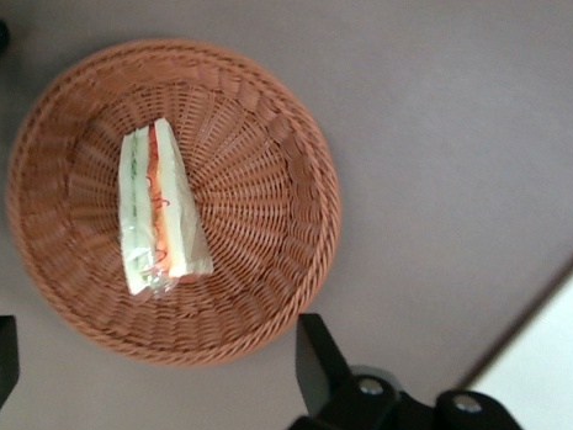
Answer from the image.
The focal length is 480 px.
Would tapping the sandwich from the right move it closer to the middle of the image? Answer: No.
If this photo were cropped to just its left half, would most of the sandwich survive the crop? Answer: Yes.
